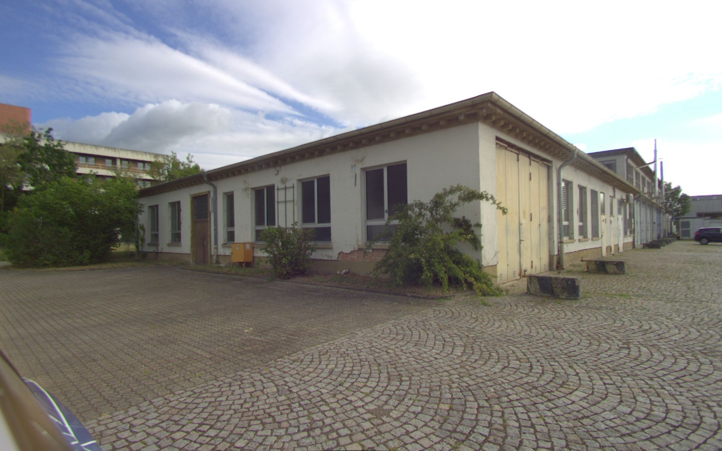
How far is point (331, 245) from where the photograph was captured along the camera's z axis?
11726mm

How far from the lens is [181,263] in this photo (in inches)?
728

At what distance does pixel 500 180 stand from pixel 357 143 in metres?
4.09

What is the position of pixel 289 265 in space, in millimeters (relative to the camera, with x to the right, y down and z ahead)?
(-1923, 1167, 10993)

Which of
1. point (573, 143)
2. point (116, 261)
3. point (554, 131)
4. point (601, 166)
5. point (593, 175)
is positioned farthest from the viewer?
point (116, 261)

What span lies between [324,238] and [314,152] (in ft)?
8.97

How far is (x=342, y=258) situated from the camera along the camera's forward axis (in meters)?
11.5

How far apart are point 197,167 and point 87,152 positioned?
2094 centimetres

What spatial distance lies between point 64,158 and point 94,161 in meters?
25.5

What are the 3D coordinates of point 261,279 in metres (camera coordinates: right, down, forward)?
(-2.86, 1.65, 11.45)

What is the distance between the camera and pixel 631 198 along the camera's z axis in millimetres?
23611

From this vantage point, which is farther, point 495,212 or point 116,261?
point 116,261

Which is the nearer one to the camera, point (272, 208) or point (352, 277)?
point (352, 277)

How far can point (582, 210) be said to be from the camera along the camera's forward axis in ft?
55.0

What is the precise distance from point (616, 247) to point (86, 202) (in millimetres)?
28370

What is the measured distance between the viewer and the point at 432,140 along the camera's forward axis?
9.34 m

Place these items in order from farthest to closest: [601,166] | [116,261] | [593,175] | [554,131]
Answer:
[116,261] > [593,175] > [601,166] > [554,131]

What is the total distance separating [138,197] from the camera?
2341 centimetres

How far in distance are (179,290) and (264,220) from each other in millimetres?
6374

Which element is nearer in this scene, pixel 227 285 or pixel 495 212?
pixel 495 212

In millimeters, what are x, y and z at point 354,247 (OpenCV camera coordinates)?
(-37, 663, 11128)

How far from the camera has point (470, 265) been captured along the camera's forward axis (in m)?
8.42

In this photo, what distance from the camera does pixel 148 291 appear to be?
10.2m
